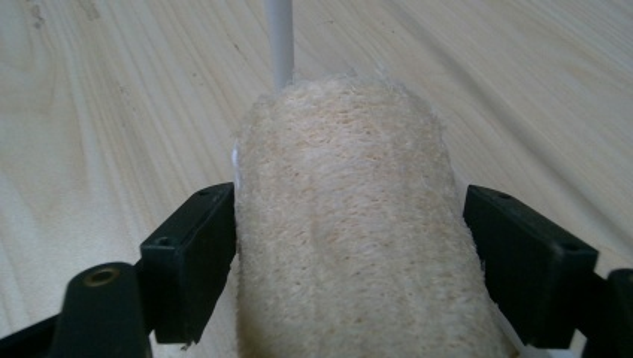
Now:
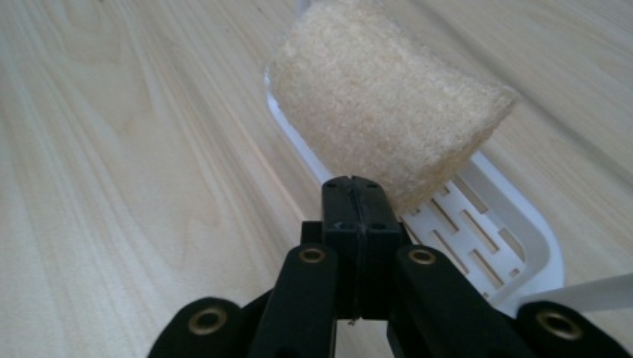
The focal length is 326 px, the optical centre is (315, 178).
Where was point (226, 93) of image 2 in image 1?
[185, 164]
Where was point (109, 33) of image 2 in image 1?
[43, 72]
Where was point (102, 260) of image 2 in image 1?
out of view
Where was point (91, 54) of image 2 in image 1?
[15, 100]
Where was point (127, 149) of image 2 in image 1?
[47, 244]
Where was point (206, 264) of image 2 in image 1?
out of view
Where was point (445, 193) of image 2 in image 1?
hidden
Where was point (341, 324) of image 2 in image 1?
out of view
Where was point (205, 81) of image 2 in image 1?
[159, 145]
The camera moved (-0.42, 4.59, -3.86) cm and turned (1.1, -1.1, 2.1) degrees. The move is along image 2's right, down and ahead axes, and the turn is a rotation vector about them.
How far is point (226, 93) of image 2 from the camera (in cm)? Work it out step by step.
Same point in image 1: (185, 164)
Lens distortion: small
Corrected for the turn = (185, 164) rotated by (-1.1, 1.1, -2.1) degrees = (192, 175)
Shift in y = 175 − 93 = 82 px
Pixels from centre = 175 − 178 = -3 px
Depth = (focal length × move down − pixels from centre × move ahead) / shift = (326 × 4.59 − (-3) × (-3.86)) / 82 = (1496.34 − 11.58) / 82 = 1484.76 / 82 = 18.1 cm
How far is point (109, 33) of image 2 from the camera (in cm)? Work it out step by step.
Same point in image 1: (43, 72)
Lens distortion: small
Corrected for the turn = (43, 72) rotated by (-1.1, 1.1, -2.1) degrees = (51, 90)
Shift in x = 51 − 109 = -58 px
Pixels from centre = 51 − 315 = -264 px
Depth = (focal length × move right − pixels from centre × move ahead) / shift = (326 × (-0.42) − (-264) × (-3.86)) / (-58) = (-136.92 − 1019.04) / (-58) = -1155.96 / (-58) = 19.9 cm
